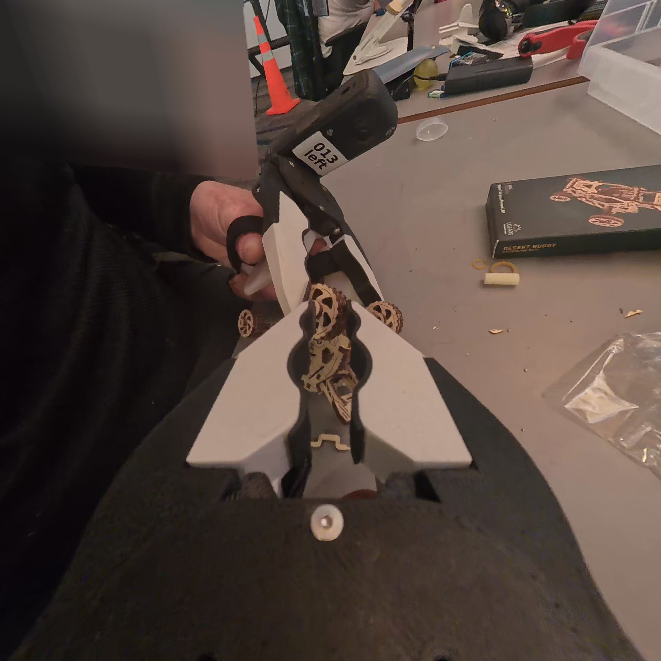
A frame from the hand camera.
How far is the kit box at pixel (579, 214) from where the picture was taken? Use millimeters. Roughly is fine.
About 235 mm
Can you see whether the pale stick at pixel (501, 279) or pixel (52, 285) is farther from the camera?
The pale stick at pixel (501, 279)
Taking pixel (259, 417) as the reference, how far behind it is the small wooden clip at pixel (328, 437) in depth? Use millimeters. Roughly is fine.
About 127 mm
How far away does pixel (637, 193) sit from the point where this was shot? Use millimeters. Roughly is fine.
About 231 mm
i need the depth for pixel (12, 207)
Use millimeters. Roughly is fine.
About 161 mm
